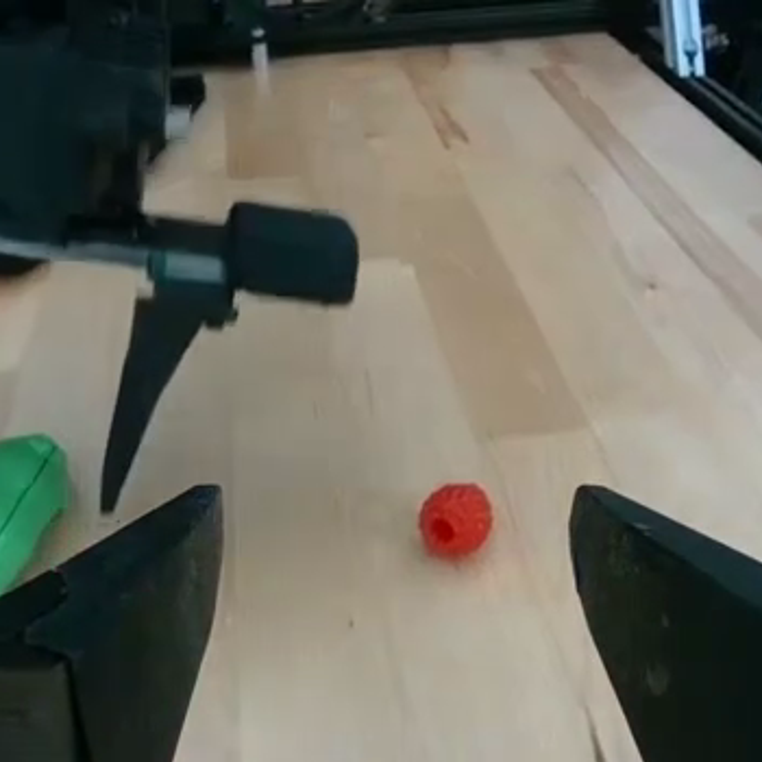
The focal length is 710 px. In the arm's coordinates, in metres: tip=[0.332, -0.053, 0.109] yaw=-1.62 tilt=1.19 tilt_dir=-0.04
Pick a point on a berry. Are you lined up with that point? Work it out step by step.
Berry: at (456, 519)
Where the gripper would land if lowered straight down: below the picture
Gap right in the picture ≈ 0.025 m
Gap up in the picture ≈ 0.076 m
Picture right, in the arm's axes = (cos(yaw), sin(yaw)) = (cos(-1.62), sin(-1.62)) = (-0.049, -0.999)
Picture up, in the arm's axes = (-sin(yaw), cos(yaw)) = (0.999, -0.049)
Move = gap right × picture right + gap up × picture up = 0.025 × (-0.049, -0.999) + 0.076 × (0.999, -0.049) = (0.075, -0.029) m
Goal = tip + move = (0.332, -0.053) + (0.075, -0.029) = (0.407, -0.082) m
Distance to move = √(0.075² + (-0.029)²) = 0.080 m
Lined up (within 0.02 m)? 0.080 ≥ 0.02, so no
